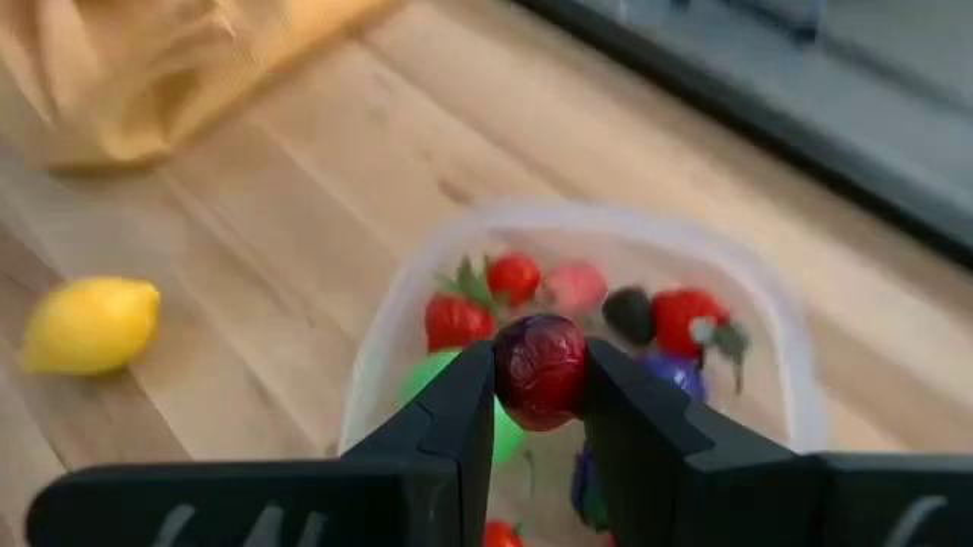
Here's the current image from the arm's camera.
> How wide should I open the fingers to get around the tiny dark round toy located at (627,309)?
2.0 centimetres
